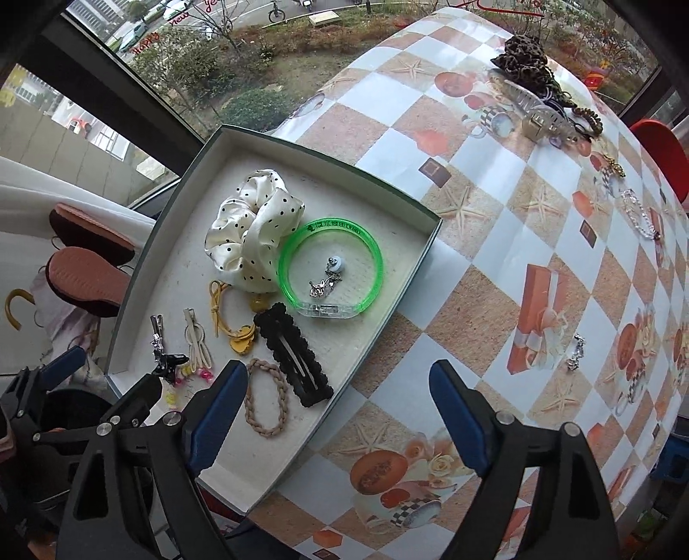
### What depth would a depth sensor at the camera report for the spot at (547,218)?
18.3 cm

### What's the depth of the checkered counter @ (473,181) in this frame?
19.6 cm

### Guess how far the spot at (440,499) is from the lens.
17.4 cm

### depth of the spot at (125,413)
9.9 cm

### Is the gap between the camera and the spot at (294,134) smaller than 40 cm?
yes

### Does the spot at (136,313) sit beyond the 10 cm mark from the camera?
yes

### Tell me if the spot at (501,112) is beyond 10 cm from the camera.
yes

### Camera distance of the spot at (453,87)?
20.3 cm

